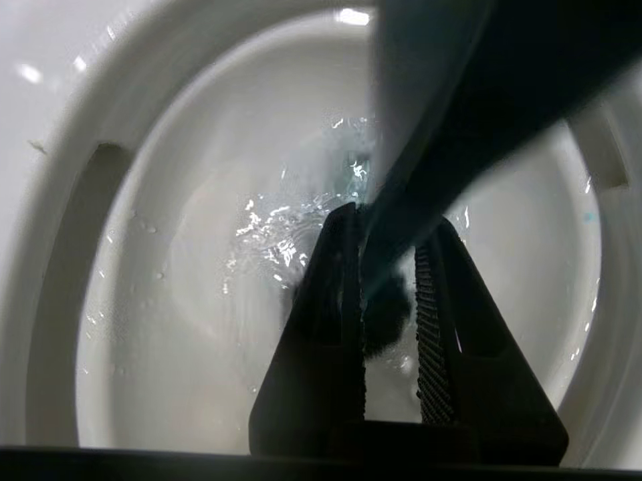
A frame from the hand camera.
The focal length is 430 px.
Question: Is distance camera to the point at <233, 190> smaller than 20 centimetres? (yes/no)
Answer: no

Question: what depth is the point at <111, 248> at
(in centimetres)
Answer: It's about 26.3 centimetres away.

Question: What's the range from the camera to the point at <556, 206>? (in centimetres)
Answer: It's about 24.9 centimetres away.

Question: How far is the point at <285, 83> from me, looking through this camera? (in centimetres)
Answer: 28.8 centimetres.

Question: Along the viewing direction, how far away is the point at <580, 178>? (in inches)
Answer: Close to 9.2 inches.

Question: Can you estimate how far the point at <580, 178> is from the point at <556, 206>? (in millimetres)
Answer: That's roughly 22 millimetres.

